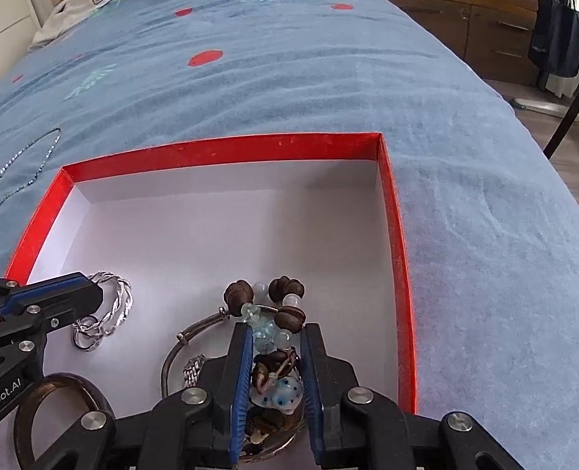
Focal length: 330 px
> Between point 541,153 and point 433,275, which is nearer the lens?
Point 433,275
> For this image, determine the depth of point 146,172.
18.3 cm
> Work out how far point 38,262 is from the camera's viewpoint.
15.9 cm
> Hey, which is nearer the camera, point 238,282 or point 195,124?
Point 238,282
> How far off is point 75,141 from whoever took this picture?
27.5 cm
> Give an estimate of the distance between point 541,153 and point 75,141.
44.5 cm
